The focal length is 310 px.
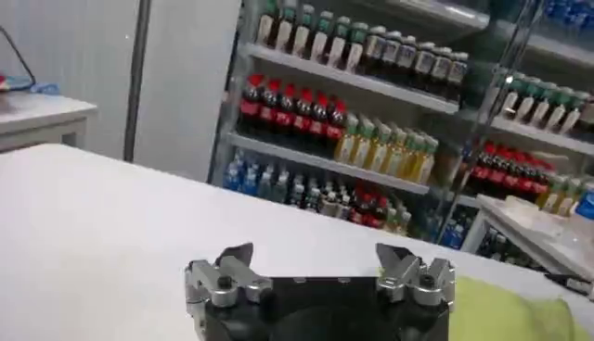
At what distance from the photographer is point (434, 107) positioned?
4.143ft

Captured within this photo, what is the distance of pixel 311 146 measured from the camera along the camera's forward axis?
130.4 cm

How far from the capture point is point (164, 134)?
1.823 m

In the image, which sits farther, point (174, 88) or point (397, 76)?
point (174, 88)

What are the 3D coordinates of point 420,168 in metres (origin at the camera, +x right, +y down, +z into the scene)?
(0.529, -0.028, 1.318)

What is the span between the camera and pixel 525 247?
94.1 cm

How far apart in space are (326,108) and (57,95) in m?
0.903

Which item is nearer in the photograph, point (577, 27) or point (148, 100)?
point (577, 27)

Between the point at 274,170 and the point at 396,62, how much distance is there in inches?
26.98

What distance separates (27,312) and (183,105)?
166.0 cm

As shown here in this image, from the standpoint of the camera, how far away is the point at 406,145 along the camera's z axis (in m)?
1.316

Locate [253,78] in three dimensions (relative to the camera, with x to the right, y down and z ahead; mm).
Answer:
(-185, -403, 1282)

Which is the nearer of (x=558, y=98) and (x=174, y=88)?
(x=558, y=98)

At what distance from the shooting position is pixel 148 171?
0.565 m

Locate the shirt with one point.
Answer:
(506, 310)

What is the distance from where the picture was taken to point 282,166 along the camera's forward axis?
1455 millimetres

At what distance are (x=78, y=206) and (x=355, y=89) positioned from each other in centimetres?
135.6

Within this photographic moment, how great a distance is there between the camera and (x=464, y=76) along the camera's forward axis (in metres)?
1.272
